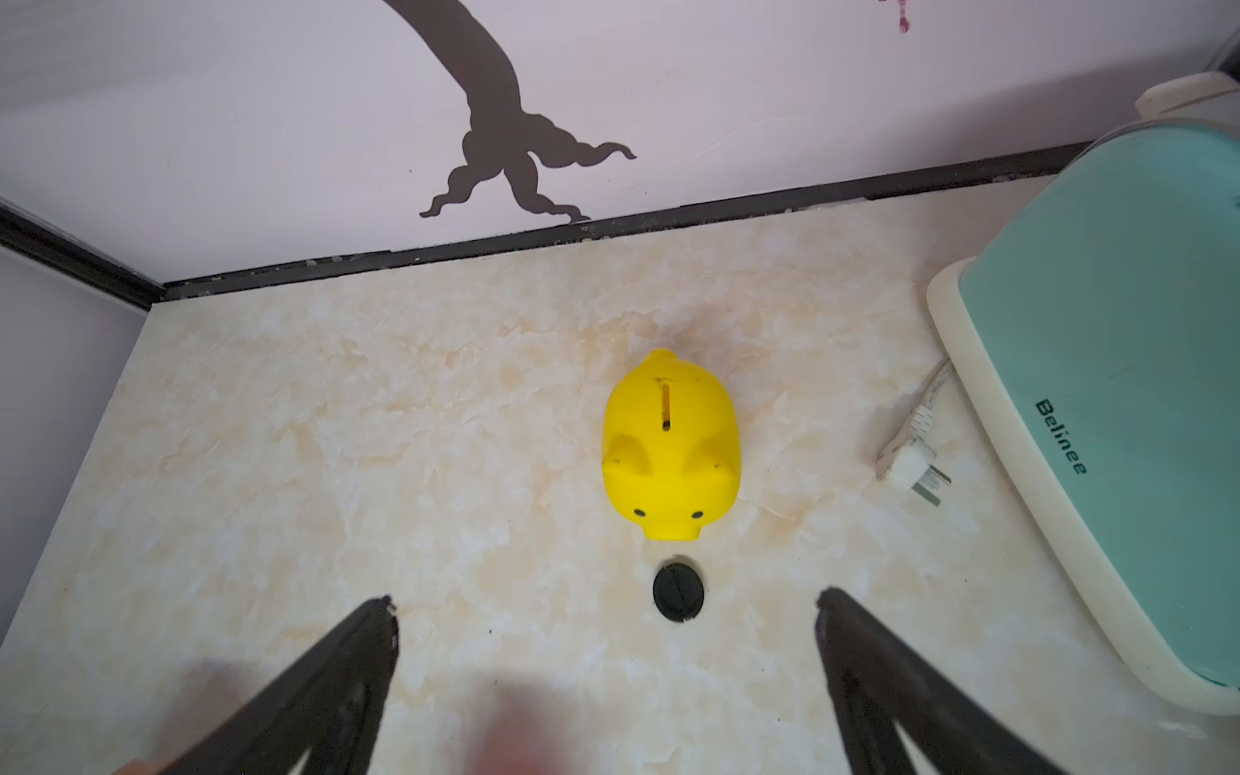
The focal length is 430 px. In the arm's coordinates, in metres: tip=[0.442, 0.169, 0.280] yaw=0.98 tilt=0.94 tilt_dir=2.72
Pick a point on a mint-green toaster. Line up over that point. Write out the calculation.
Mint-green toaster: at (1106, 402)
Going straight down, the gripper lands at: (685, 609)
Error right in the image ≈ 0.237 m
Error up in the image ≈ 0.095 m
Image right, in the arm's axes = (cos(yaw), sin(yaw)) = (cos(0.98), sin(0.98)) = (0.557, 0.830)
Image up, in the arm's axes = (-sin(yaw), cos(yaw)) = (-0.830, 0.557)
Move = error right × image right + error up × image up = 0.237 × (0.557, 0.830) + 0.095 × (-0.830, 0.557) = (0.053, 0.250) m
Goal = tip + move = (0.442, 0.169) + (0.053, 0.250) = (0.495, 0.419) m
Length of the move = √(0.053² + 0.250²) = 0.256 m
Lined up already (within 0.02 m)? 0.256 ≥ 0.02, so no
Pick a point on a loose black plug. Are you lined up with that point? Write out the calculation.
Loose black plug: at (679, 589)
Going straight down, the gripper lands at: (685, 609)
Error right in the image ≈ -0.004 m
Error up in the image ≈ 0.012 m
Image right, in the arm's axes = (cos(yaw), sin(yaw)) = (cos(0.98), sin(0.98)) = (0.557, 0.830)
Image up, in the arm's axes = (-sin(yaw), cos(yaw)) = (-0.830, 0.557)
Move = error right × image right + error up × image up = -0.004 × (0.557, 0.830) + 0.012 × (-0.830, 0.557) = (-0.012, 0.003) m
Goal = tip + move = (0.442, 0.169) + (-0.012, 0.003) = (0.430, 0.172) m
Length of the move = √((-0.012)² + 0.003²) = 0.012 m
Lined up (within 0.02 m)? 0.012 < 0.02, so yes
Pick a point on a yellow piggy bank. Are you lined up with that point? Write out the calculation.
Yellow piggy bank: at (671, 444)
Going straight down, the gripper lands at: (685, 609)
Error right in the image ≈ 0.004 m
Error up in the image ≈ 0.086 m
Image right, in the arm's axes = (cos(yaw), sin(yaw)) = (cos(0.98), sin(0.98)) = (0.557, 0.830)
Image up, in the arm's axes = (-sin(yaw), cos(yaw)) = (-0.830, 0.557)
Move = error right × image right + error up × image up = 0.004 × (0.557, 0.830) + 0.086 × (-0.830, 0.557) = (-0.069, 0.051) m
Goal = tip + move = (0.442, 0.169) + (-0.069, 0.051) = (0.373, 0.220) m
Length of the move = √((-0.069)² + 0.051²) = 0.086 m
Lined up (within 0.02 m)? 0.086 ≥ 0.02, so no
